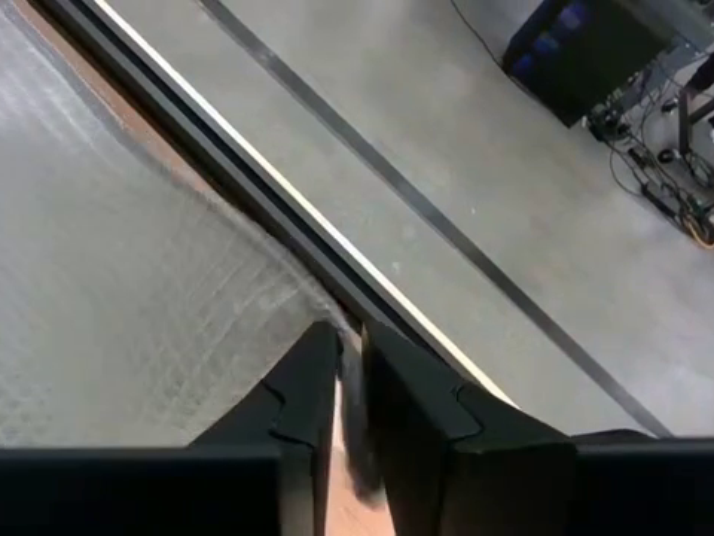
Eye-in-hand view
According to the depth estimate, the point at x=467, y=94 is 2.11 metres from the camera.
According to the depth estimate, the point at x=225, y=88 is 1.49 metres from the camera.
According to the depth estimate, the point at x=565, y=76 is 2.21 metres from the camera.
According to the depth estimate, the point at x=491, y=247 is 1.71 metres from the camera.
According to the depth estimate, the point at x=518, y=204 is 1.89 metres from the camera.
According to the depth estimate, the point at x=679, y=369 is 1.85 metres from the camera.
